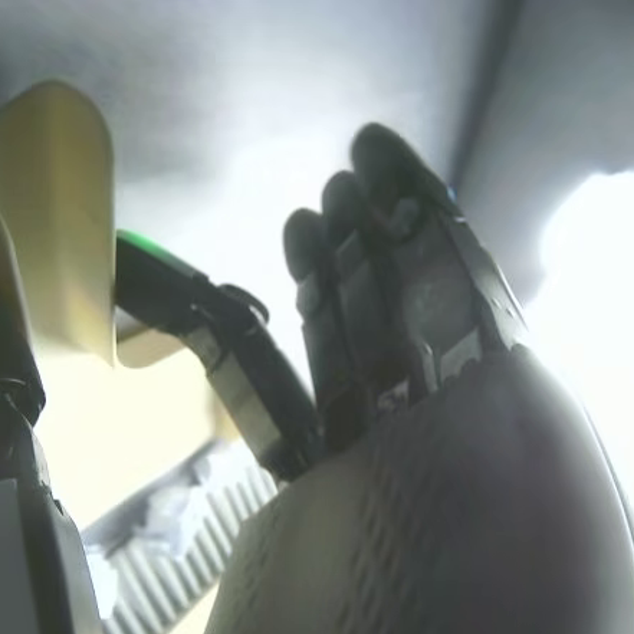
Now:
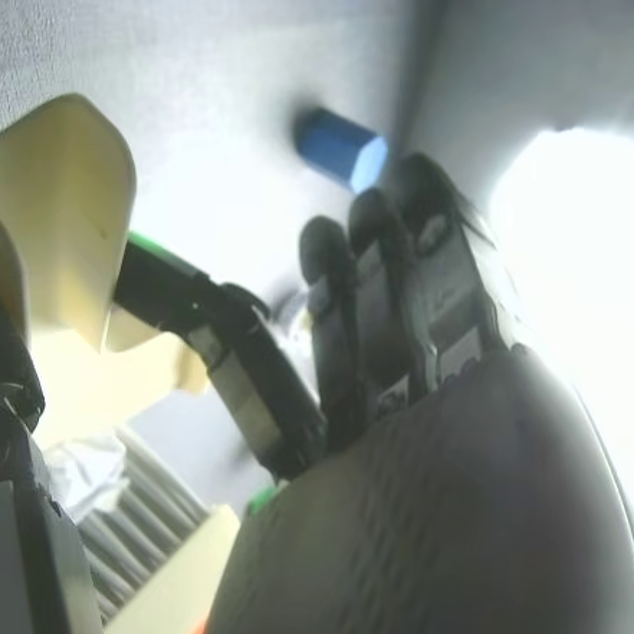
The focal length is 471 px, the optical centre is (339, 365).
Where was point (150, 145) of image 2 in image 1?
[261, 214]
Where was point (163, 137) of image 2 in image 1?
[271, 206]
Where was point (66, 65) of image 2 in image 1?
[211, 158]
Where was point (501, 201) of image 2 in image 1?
[552, 238]
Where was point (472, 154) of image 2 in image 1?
[523, 195]
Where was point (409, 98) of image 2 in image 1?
[463, 147]
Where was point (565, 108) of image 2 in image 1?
[615, 154]
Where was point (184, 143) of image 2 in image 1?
[286, 208]
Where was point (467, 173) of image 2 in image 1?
[519, 212]
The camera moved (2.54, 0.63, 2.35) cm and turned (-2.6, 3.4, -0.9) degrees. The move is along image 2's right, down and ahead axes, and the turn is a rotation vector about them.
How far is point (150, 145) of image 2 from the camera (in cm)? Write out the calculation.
In image 1: (261, 214)
Lens distortion: small
Without the rotation = (261, 214) rotated by (2.6, -3.4, 0.9) degrees = (233, 187)
Shift in x = 233 - 150 = 83 px
Pixels from centre = 233 - 339 = -106 px
Depth = (focal length * move right - pixels from centre * move ahead) / shift = (471 * 2.54 - (-106) * 2.35) / 83 = (1196.34 - (-249.1)) / 83 = 1445.44 / 83 = 17.4 cm
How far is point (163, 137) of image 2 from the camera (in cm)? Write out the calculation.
In image 1: (271, 206)
Lens distortion: small
Without the rotation = (271, 206) rotated by (2.6, -3.4, 0.9) degrees = (244, 179)
Shift in x = 244 - 163 = 81 px
Pixels from centre = 244 - 339 = -95 px
Depth = (focal length * move right - pixels from centre * move ahead) / shift = (471 * 2.54 - (-95) * 2.35) / 81 = (1196.34 - (-223.25)) / 81 = 1419.59 / 81 = 17.5 cm
